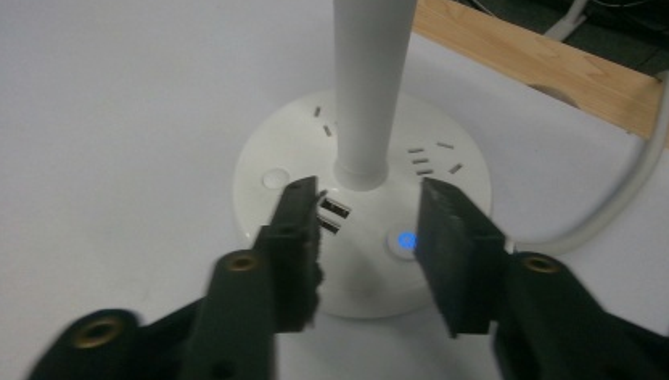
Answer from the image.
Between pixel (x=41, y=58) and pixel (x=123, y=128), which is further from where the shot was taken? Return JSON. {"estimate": "pixel (x=41, y=58)"}
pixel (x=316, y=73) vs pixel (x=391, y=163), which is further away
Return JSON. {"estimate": "pixel (x=316, y=73)"}
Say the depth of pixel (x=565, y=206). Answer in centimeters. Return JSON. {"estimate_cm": 18.3}
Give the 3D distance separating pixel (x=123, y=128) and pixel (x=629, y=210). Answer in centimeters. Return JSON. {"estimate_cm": 29.2}
